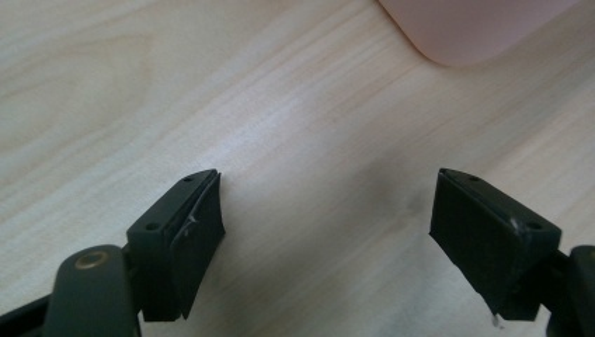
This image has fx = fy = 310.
1. Figure out whether the spot at pixel (543, 117) or the spot at pixel (23, 214) is nearer the camera.
The spot at pixel (23, 214).
2. Tell me how far it is between the spot at pixel (543, 117) and the open pink plastic box located at (463, 32). Answer in m. A rough figure will do.
0.06 m.
3. At what distance from the camera does the spot at pixel (357, 156) appear in m? A rough figure will do.
0.11 m.
4. From this vantage point, how far off is the spot at pixel (462, 110) in m? A rough figure will do.
0.12 m.
5. What's the range from the camera to the spot at pixel (403, 125) in m? A rough figure will do.
0.12 m.
6. The open pink plastic box located at (463, 32) — depth in m? A rough figure will do.
0.11 m.
7. Can you tell how far the spot at pixel (232, 183) is from the camera in m? A rough figure will do.
0.11 m.
